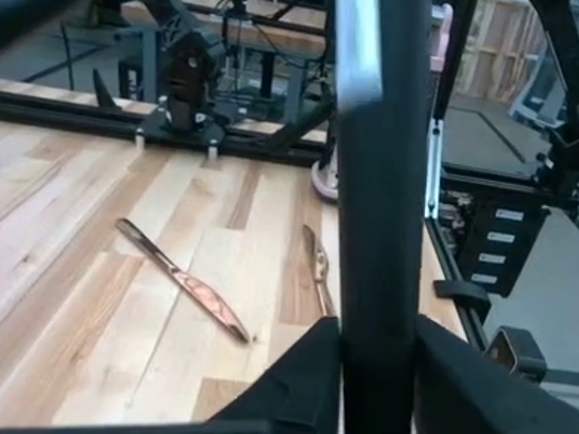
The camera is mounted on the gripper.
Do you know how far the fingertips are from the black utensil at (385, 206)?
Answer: 4 cm
